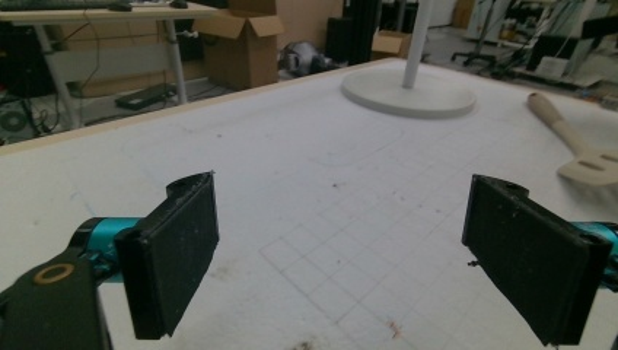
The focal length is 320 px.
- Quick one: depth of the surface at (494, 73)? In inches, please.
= 120.0
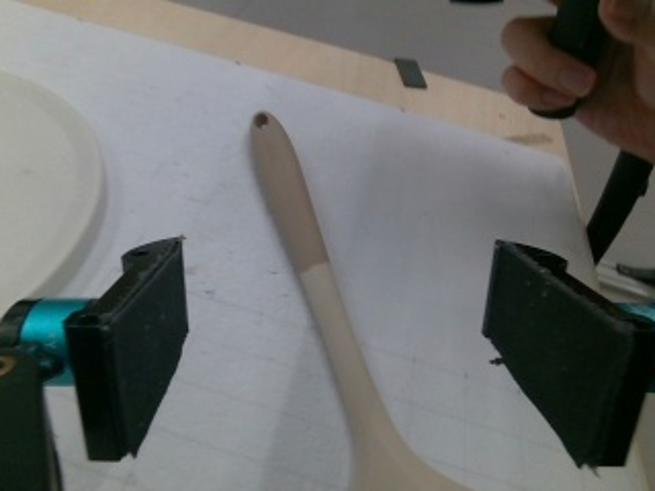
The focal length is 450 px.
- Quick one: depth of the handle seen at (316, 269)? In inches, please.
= 8.3
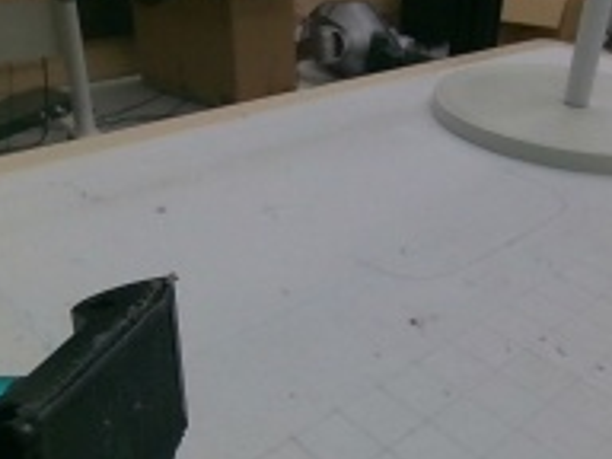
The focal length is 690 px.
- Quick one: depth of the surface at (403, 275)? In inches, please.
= 12.3
